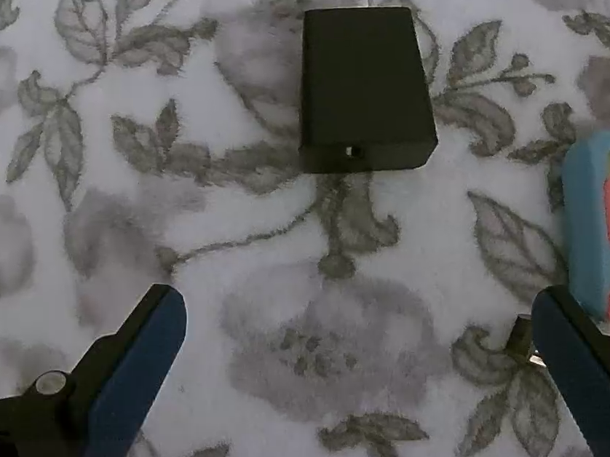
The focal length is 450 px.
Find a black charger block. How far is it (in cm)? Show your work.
Position in the image: (367, 117)
Edge pixels: (301, 92), (426, 86)
Size in pixels = sqrt((426 - 301)^2 + (92 - 86)^2) = 125 px
Physical size: about 3.9 cm
Distance = focal length * physical size / size in pixels = 450 * 3.9 / 125 = 14.0 cm
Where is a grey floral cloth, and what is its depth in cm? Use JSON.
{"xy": [44, 104], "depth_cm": 15.9}
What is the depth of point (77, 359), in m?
0.134
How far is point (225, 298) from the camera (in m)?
0.144
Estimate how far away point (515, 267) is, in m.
0.152
